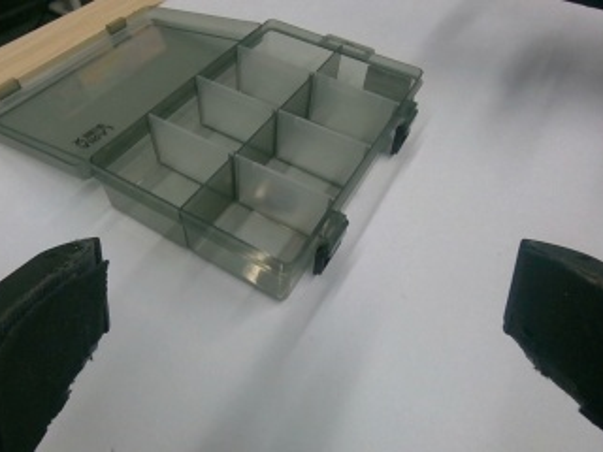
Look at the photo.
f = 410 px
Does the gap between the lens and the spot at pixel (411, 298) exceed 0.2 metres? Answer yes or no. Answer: yes
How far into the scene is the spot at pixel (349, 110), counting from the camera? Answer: about 0.291 metres
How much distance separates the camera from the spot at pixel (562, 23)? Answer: about 0.451 metres
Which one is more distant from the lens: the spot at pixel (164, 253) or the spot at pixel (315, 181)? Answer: the spot at pixel (315, 181)
